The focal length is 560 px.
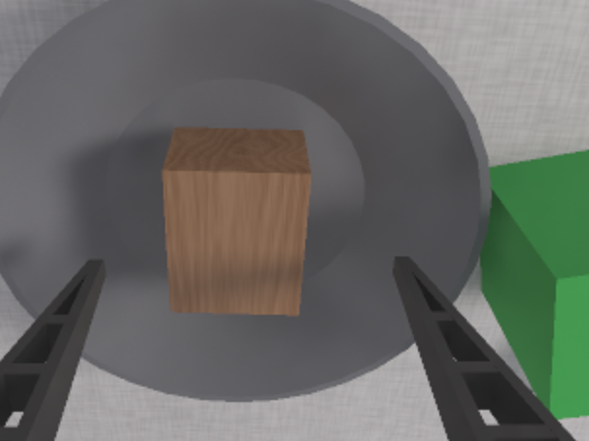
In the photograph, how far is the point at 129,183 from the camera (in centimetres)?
18.5

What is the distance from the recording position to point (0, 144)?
0.505 feet

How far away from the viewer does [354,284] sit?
210 millimetres

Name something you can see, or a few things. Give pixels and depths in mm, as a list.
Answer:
- plate [234, 72]: 164 mm
- block [236, 220]: 163 mm

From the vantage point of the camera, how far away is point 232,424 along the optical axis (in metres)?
0.268

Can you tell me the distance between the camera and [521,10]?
6.46 inches
